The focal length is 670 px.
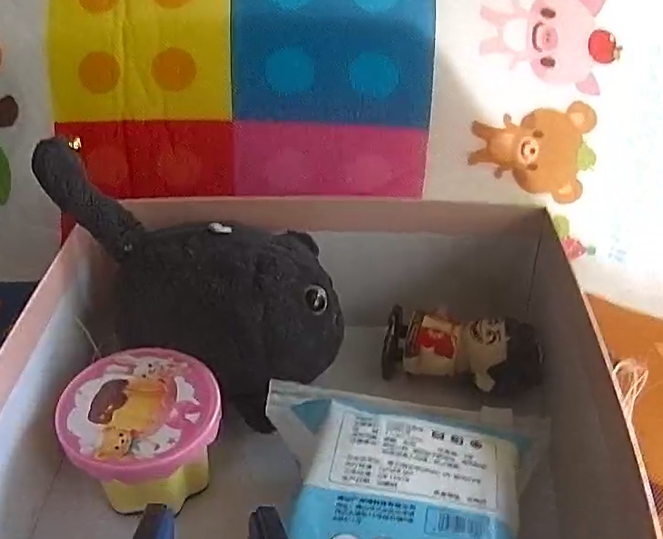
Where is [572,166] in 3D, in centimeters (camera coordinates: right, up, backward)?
(12.9, 5.6, -34.3)

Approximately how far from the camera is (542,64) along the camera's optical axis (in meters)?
0.322

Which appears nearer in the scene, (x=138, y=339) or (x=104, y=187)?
(x=138, y=339)

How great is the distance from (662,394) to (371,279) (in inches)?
6.16

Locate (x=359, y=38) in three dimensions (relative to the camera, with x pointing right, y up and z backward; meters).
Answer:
(0.017, 0.114, -0.322)

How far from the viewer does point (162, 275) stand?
23.8 cm

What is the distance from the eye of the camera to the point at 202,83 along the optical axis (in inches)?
13.09

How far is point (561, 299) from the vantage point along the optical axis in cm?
24.4

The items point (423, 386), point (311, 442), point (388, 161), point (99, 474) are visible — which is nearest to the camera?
point (99, 474)

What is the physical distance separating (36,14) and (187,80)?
9.5cm

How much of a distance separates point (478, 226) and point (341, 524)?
0.476ft

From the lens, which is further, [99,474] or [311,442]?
[311,442]

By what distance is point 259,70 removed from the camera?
0.329 meters

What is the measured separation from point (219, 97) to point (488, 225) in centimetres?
15.0

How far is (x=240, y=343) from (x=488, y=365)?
9.8 cm

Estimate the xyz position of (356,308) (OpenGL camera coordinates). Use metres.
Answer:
(0.011, -0.017, -0.292)

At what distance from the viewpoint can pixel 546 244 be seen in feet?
0.871

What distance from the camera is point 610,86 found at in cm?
32.4

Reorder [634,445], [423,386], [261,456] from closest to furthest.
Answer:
[634,445], [261,456], [423,386]

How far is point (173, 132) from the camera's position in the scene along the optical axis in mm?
342

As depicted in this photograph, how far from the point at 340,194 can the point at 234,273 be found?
0.131 metres

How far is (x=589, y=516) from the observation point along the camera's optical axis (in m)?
0.189

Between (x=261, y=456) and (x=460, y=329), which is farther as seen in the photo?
(x=460, y=329)
